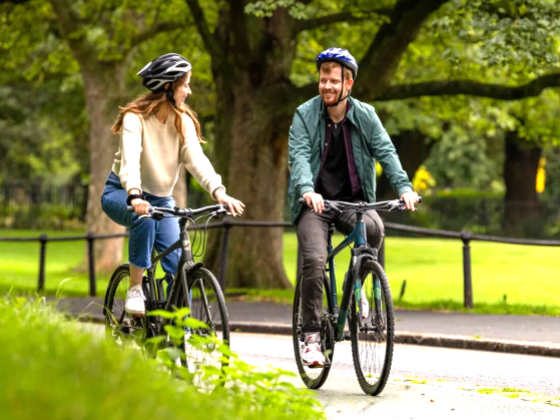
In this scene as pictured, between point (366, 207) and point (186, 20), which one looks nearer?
point (366, 207)

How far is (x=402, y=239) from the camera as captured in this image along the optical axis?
71556 millimetres

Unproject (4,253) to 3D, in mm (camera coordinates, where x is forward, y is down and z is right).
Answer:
(61283, 1280, -8109)

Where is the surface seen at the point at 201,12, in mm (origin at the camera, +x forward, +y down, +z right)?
(29492, -2798, -1112)

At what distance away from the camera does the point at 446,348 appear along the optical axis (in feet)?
62.1

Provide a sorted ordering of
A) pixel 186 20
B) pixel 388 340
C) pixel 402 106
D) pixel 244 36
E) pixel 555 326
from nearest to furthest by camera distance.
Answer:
pixel 388 340 → pixel 555 326 → pixel 244 36 → pixel 186 20 → pixel 402 106

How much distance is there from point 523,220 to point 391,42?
4397cm

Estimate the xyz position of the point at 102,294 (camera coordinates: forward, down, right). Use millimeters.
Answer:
(30696, 1246, -2617)

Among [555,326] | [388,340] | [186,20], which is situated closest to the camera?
[388,340]

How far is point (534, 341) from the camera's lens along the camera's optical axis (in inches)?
723

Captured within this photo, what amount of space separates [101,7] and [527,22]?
12.1m

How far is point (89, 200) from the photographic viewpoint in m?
43.2

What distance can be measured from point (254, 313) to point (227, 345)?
1437 cm

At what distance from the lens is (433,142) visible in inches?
2970

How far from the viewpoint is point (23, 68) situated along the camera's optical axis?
5356 centimetres

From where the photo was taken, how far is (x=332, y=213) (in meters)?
12.6

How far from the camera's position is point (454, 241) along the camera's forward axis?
77.7m

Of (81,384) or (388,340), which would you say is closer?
(81,384)

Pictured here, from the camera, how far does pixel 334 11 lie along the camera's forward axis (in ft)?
123

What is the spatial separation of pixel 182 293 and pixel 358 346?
1.28 m

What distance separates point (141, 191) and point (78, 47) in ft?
96.3

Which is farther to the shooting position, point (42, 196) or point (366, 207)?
point (42, 196)

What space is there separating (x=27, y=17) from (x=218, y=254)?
32.7ft
